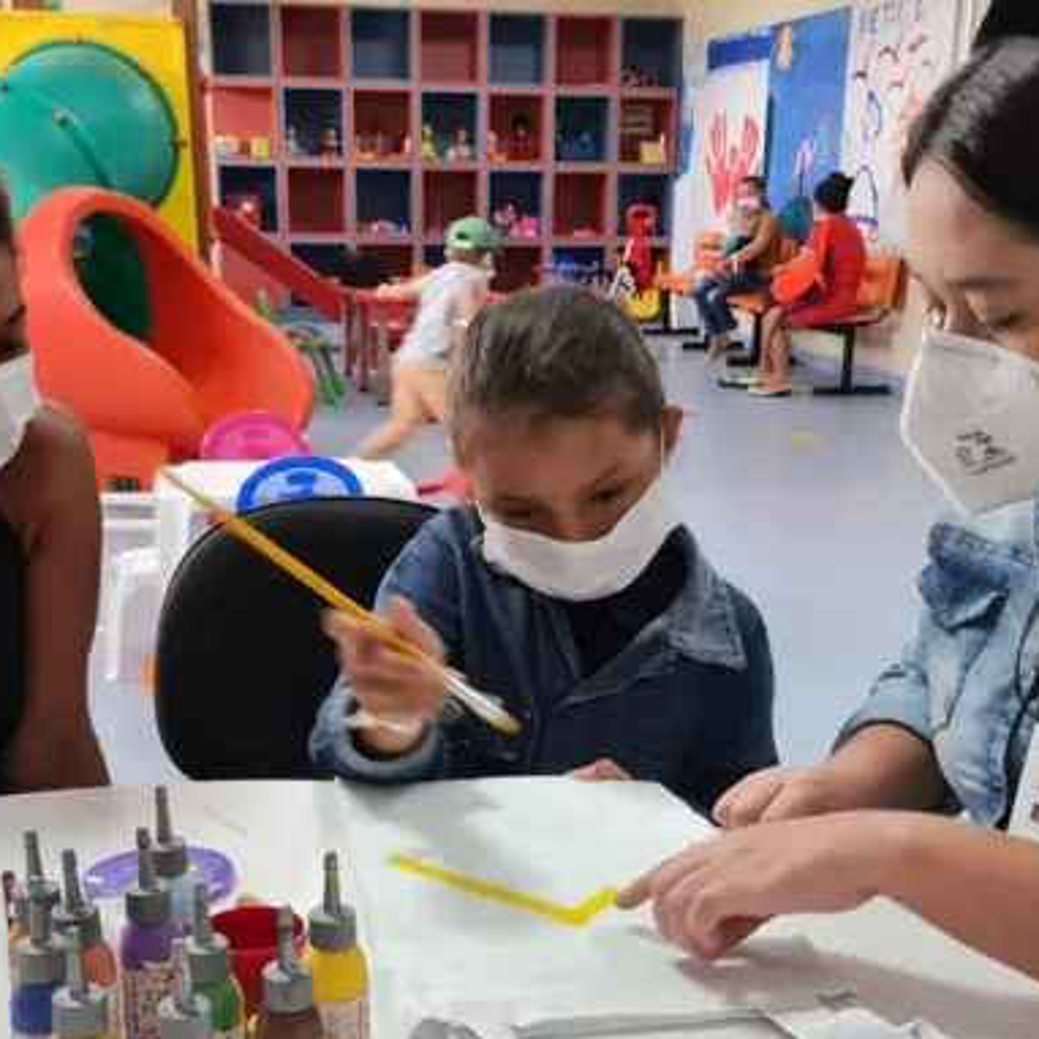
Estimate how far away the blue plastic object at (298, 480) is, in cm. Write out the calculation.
Endpoints: (235, 500), (360, 481)
Physical size ≈ 20.9 cm
Apparent size = sqrt((360 - 235)^2 + (500 - 481)^2) = 126 px
Focal length ≈ 1470 px
Distance from the camera = focal length * physical size / apparent size = 1470 * 20.9 / 126 = 243.8 cm
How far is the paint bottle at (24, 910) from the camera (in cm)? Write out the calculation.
Endpoints: (35, 829), (10, 968)
Physical size ≈ 7.3 cm
Apparent size = sqrt((35 - 10)^2 + (968 - 829)^2) = 141 px
Distance from the camera = focal length * physical size / apparent size = 1470 * 7.3 / 141 = 76.1 cm
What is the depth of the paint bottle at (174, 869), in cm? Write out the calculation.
Endpoints: (157, 786), (182, 934)
Physical size ≈ 8.4 cm
Apparent size = sqrt((182 - 157)^2 + (934 - 786)^2) = 150 px
Distance from the camera = focal length * physical size / apparent size = 1470 * 8.4 / 150 = 82.3 cm
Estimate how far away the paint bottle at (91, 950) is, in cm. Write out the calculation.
Endpoints: (63, 850), (123, 1031)
Physical size ≈ 9.4 cm
Apparent size = sqrt((123 - 63)^2 + (1031 - 850)^2) = 191 px
Distance from the camera = focal length * physical size / apparent size = 1470 * 9.4 / 191 = 72.3 cm
